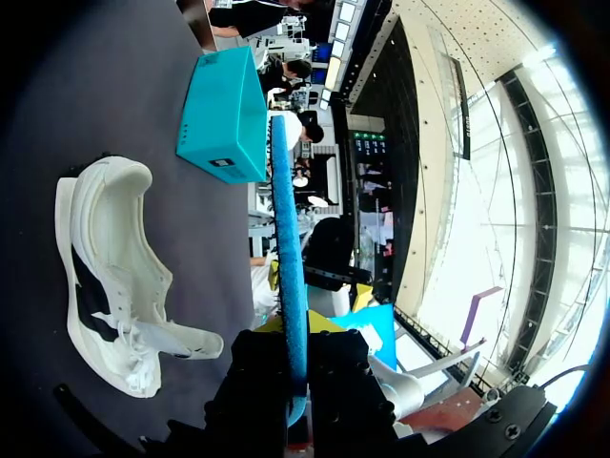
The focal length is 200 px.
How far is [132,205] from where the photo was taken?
14.4 cm

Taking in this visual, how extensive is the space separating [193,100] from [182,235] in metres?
0.302

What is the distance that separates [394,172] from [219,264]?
22.804ft

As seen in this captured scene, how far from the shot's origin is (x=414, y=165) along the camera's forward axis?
5280 millimetres

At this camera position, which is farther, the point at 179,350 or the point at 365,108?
the point at 365,108

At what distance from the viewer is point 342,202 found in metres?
7.069

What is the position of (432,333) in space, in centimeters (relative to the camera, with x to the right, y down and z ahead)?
(357.5, 275.7, 424.2)

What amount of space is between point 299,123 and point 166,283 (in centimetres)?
174.1

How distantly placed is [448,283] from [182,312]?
19.076 feet

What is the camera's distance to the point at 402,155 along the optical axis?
5.666 metres

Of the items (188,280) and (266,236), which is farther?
(266,236)

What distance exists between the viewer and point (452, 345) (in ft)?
10.850

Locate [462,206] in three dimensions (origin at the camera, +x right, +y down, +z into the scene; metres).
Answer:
(4.123, -0.702, 3.977)

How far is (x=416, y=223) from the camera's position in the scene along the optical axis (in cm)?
543.0

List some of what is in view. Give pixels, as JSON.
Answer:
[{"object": "insole", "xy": [287, 239]}, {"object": "shoe", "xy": [110, 277]}]

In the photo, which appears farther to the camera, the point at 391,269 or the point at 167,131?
the point at 391,269

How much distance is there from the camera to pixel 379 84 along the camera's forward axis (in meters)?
5.587

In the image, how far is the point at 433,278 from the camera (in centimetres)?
486.7
